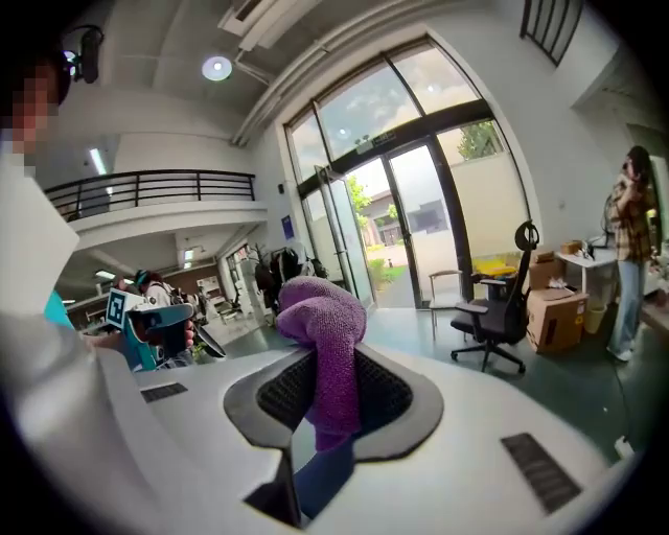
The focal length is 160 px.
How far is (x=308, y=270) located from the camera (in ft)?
8.891

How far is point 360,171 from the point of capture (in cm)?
239.8

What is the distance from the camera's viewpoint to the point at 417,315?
85.10 inches

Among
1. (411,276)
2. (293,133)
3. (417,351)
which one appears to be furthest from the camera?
(293,133)

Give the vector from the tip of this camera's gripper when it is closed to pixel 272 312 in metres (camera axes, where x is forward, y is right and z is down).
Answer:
(2.983, -1.333, 0.952)

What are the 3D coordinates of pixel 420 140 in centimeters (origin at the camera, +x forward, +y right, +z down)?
(169.1, 116.5, -172.4)

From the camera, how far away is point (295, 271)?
9.728ft

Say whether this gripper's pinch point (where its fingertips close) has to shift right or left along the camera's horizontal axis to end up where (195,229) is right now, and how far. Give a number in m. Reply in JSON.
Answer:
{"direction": "left", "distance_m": 2.740}

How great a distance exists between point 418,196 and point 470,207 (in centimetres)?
71.2

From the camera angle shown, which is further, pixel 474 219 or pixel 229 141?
pixel 229 141

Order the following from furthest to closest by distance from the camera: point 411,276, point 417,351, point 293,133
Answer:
point 293,133, point 411,276, point 417,351

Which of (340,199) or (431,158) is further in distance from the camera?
(340,199)

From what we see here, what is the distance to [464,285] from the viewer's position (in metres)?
1.794

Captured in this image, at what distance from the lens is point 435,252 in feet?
6.576

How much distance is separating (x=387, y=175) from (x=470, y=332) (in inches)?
87.69

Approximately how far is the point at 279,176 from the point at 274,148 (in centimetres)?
71.5

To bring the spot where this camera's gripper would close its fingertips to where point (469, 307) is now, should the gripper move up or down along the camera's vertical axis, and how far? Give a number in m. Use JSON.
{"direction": "down", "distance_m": 0.239}

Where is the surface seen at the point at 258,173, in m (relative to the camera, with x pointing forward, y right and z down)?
(3.352, -1.917, -2.249)

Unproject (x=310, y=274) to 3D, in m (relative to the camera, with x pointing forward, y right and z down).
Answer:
(2.684, -0.437, 0.161)

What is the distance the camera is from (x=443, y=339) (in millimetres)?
1466

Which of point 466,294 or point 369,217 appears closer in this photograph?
point 466,294

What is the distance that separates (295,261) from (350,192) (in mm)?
1605

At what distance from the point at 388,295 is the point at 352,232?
122.8cm

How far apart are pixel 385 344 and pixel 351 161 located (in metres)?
2.749

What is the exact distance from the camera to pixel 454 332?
148.3 centimetres

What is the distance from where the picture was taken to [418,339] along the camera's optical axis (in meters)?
1.638

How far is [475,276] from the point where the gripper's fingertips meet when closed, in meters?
2.213
